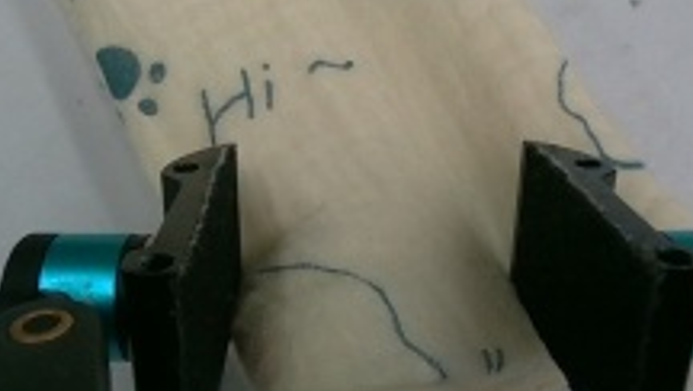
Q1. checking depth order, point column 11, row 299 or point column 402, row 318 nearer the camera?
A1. point column 11, row 299

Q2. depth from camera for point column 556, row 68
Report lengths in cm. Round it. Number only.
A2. 11

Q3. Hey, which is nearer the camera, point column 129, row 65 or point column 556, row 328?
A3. point column 556, row 328

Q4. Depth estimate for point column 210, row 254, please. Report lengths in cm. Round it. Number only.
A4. 8

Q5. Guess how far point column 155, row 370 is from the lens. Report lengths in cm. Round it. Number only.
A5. 7

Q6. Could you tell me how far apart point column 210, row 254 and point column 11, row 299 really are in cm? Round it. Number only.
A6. 2

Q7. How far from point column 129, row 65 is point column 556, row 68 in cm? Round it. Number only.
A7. 7

